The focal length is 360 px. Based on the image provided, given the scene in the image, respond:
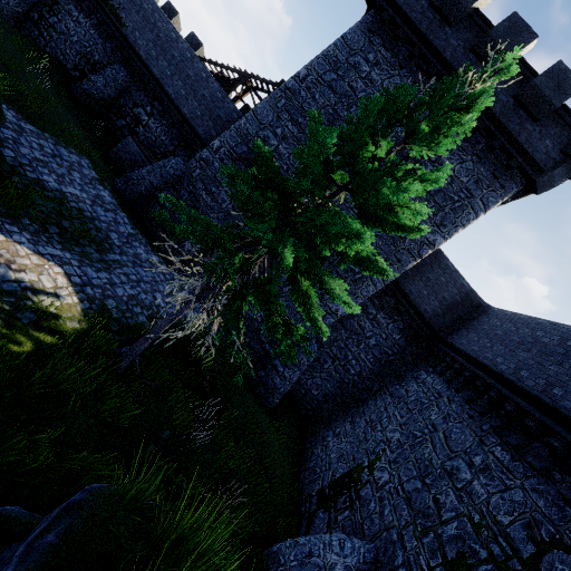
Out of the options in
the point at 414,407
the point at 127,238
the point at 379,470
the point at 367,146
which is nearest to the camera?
the point at 367,146

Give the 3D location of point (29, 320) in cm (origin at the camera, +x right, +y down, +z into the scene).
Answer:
(-514, 68, 695)

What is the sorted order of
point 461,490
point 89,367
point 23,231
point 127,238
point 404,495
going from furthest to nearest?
1. point 127,238
2. point 404,495
3. point 461,490
4. point 23,231
5. point 89,367

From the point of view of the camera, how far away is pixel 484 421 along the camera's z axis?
35.8 ft

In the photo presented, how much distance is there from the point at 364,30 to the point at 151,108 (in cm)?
1234

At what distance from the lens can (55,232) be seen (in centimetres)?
982

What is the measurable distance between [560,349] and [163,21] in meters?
23.8

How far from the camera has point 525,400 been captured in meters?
9.87

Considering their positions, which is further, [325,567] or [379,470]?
[379,470]

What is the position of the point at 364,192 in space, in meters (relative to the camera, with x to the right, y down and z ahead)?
(1.55, -1.88, 7.10)

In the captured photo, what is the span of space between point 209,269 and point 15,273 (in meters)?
4.63

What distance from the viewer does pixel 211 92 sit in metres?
18.8

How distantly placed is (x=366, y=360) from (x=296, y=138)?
11.3 metres

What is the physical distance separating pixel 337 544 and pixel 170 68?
2238 cm

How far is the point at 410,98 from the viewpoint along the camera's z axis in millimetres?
6483

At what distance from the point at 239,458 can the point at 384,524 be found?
165 inches

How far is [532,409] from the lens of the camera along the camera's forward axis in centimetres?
934

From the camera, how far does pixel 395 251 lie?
1520 cm

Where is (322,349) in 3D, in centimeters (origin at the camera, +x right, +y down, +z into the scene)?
(185, 320, 1872)

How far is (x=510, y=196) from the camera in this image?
15285 mm

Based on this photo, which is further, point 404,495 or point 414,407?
point 414,407

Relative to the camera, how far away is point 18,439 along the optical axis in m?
5.20

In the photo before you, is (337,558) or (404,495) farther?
(404,495)
